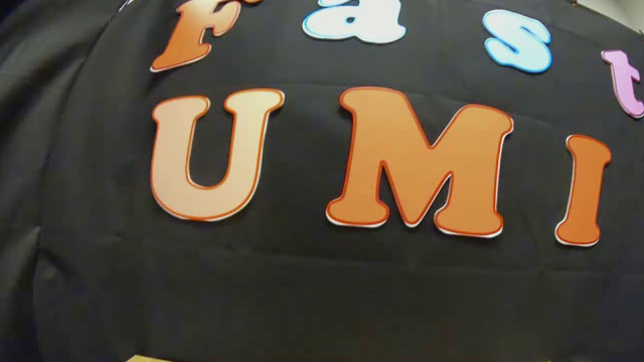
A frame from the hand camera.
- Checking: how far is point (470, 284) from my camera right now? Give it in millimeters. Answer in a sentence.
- Point (470, 284) is at a depth of 626 millimetres.
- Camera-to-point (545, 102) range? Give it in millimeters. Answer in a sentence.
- Point (545, 102) has a depth from the camera of 652 millimetres.
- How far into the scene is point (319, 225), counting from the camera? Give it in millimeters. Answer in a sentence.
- Point (319, 225) has a depth from the camera of 679 millimetres.
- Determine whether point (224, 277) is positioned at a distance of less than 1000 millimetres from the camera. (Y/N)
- Y
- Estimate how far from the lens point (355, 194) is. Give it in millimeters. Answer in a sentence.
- The depth of point (355, 194) is 670 millimetres.
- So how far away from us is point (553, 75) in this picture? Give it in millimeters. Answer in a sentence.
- The distance between the lens and point (553, 75) is 657 millimetres.
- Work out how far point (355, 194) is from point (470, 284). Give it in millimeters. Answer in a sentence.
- The 3D distance between point (355, 194) and point (470, 284) comes to 345 millimetres.
